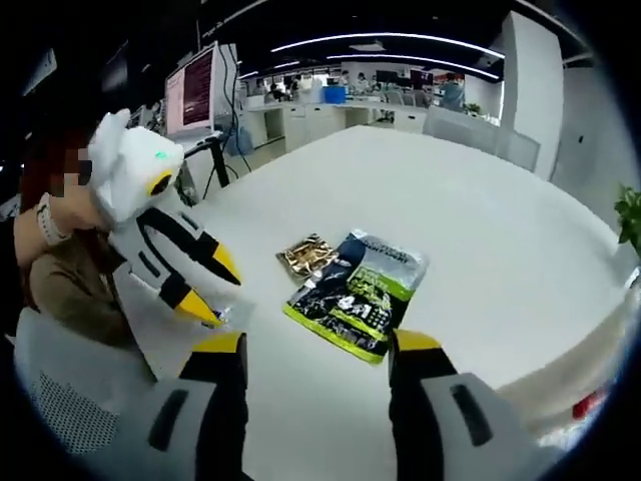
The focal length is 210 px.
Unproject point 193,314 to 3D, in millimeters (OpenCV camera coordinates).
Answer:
(-108, 65, 152)

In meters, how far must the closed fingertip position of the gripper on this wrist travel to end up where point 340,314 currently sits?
0.080

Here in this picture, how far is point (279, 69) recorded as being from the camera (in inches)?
168.72

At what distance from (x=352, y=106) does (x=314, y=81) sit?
0.699m

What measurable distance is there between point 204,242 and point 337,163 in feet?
1.380

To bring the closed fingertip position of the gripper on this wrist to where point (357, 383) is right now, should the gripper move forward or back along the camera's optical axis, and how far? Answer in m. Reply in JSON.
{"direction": "forward", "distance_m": 0.021}

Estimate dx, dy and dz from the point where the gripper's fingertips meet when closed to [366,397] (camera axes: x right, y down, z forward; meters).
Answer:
(0.028, 0.076, 0.010)

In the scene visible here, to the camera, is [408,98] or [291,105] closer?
[291,105]

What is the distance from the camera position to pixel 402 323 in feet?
0.621

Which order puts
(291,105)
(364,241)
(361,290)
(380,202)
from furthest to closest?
(291,105)
(380,202)
(364,241)
(361,290)

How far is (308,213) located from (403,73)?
5152 mm

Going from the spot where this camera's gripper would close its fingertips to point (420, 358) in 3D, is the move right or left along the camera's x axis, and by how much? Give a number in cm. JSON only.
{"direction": "right", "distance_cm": 3.3}

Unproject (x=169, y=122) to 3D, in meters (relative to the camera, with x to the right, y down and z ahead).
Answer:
(-0.493, -0.388, 0.488)

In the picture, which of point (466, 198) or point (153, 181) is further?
point (466, 198)

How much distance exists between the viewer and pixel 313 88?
222.3cm

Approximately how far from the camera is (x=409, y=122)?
1.767 m

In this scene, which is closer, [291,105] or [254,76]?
[291,105]

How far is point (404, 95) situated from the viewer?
262.9 cm

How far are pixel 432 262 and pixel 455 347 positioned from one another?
0.120m

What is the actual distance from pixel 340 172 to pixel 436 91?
444.3 centimetres

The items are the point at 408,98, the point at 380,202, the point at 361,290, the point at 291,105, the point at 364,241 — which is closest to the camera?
the point at 361,290

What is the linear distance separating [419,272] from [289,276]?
0.522ft

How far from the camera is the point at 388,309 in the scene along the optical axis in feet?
0.667

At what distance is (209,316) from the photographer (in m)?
0.164

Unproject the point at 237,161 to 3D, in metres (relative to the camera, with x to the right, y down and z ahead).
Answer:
(-1.244, -1.202, 2.934)

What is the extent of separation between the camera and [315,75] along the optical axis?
14.384ft

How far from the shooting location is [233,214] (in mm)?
371
